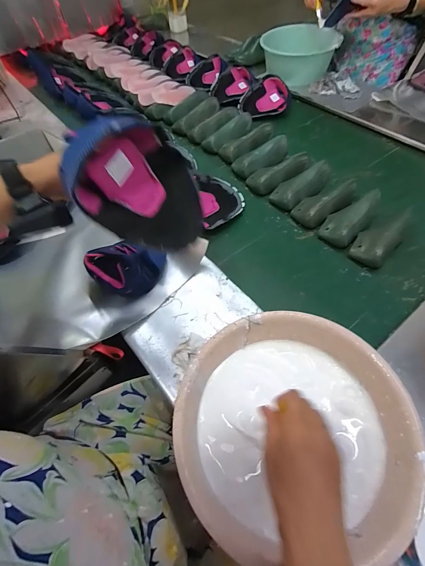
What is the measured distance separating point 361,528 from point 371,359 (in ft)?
0.670

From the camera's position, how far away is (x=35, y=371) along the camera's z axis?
21.49 inches

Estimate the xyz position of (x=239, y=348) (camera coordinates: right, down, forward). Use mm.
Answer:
(45, 110, 479)

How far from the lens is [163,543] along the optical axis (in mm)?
343

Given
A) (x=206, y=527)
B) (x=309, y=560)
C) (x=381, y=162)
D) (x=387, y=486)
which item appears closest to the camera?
(x=309, y=560)

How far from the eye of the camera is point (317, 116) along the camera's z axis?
1079mm

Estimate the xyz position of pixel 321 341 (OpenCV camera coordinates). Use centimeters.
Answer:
(17.7, 9.5, 46.4)

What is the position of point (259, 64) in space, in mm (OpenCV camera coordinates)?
(214, -1008, 1313)

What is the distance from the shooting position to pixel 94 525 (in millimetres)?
253

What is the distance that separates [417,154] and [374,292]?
59.3cm

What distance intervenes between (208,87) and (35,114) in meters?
0.736

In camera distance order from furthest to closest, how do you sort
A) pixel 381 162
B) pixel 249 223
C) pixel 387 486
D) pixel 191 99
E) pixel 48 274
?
pixel 191 99 → pixel 381 162 → pixel 249 223 → pixel 48 274 → pixel 387 486

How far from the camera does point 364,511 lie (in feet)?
1.165

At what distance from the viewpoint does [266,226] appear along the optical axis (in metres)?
0.789

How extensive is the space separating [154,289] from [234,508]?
41.7cm

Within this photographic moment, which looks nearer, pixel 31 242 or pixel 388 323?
pixel 388 323

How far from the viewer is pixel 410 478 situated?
33.7 cm

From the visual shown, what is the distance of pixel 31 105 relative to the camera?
1.236m

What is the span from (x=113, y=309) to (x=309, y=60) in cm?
120.8

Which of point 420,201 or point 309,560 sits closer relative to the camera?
point 309,560

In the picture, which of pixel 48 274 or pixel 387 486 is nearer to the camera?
pixel 387 486

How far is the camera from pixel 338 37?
113.2 centimetres

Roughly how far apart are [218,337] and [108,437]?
22.6cm
